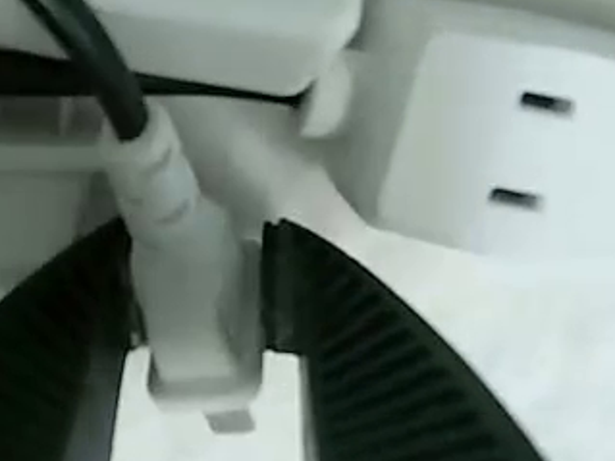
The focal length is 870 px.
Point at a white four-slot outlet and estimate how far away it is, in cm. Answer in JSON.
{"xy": [561, 157], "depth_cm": 10.8}
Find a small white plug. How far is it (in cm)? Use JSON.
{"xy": [180, 251], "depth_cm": 10.6}
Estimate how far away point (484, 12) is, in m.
0.109
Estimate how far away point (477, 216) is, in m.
0.110
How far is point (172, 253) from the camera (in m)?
0.106
